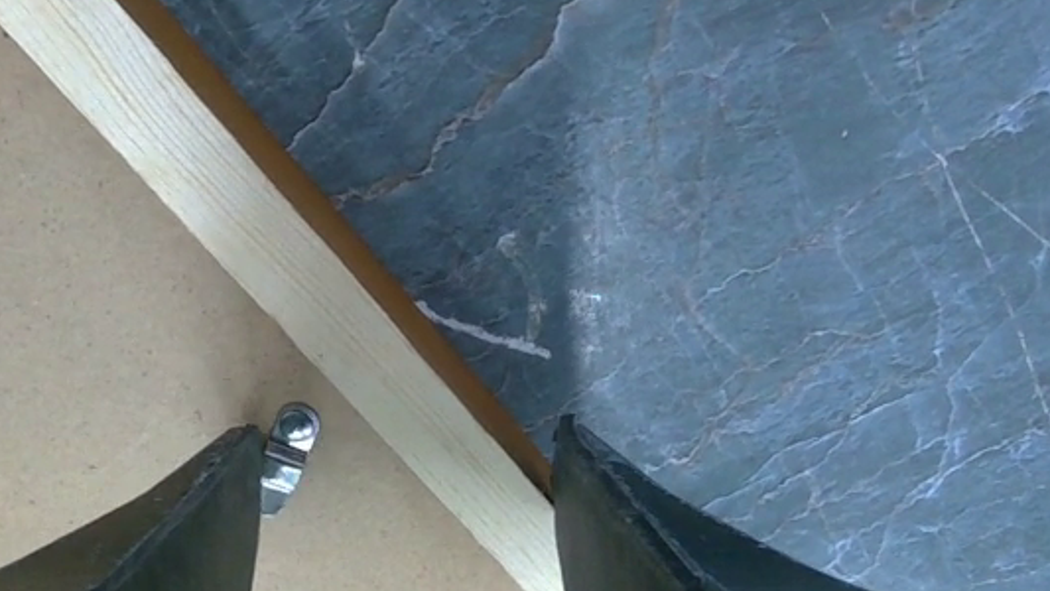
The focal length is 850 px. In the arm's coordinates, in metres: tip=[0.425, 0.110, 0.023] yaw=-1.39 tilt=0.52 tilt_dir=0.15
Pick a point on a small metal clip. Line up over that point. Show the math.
Small metal clip: at (294, 432)
Where the gripper would land: (406, 443)
Error right in the picture ≈ -0.021 m
Error up in the picture ≈ -0.001 m
Picture right, in the arm's axes = (cos(yaw), sin(yaw)) = (cos(-1.39), sin(-1.39)) = (0.180, -0.984)
Picture up, in the arm's axes = (-sin(yaw), cos(yaw)) = (0.984, 0.180)
Move = error right × picture right + error up × picture up = -0.021 × (0.180, -0.984) + (-0.001) × (0.984, 0.180) = (-0.005, 0.020) m
Goal = tip + move = (0.425, 0.110) + (-0.005, 0.020) = (0.420, 0.130) m
Length of the move = √((-0.005)² + 0.020²) = 0.021 m
Lined up before moving (within 0.02 m)? 0.021 ≥ 0.02, so no
